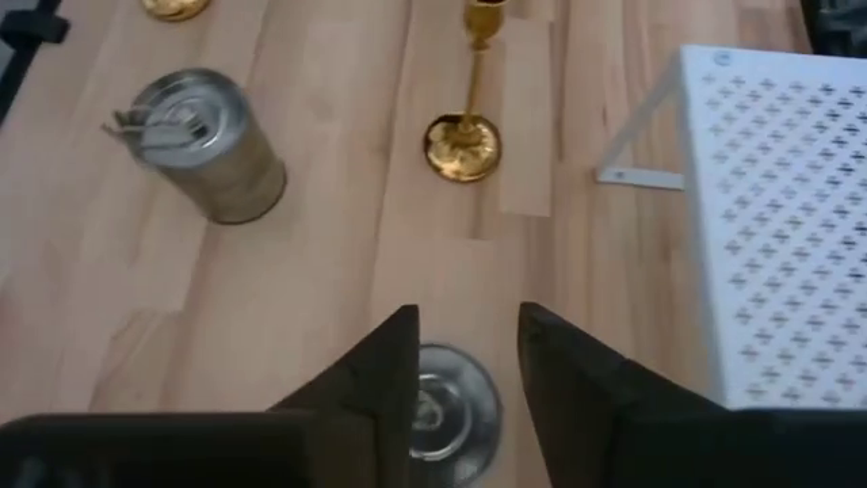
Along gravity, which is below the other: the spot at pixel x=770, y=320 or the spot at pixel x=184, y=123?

the spot at pixel x=184, y=123

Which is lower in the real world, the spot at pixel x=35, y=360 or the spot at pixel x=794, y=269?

the spot at pixel x=35, y=360

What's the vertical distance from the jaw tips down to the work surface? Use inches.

about 8.6 in

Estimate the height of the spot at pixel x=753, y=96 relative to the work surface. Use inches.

about 5.3 in

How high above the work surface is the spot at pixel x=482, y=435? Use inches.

about 3.4 in

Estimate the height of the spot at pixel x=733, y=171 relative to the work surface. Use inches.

about 5.3 in

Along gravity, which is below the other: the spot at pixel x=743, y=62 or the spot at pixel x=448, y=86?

the spot at pixel x=448, y=86

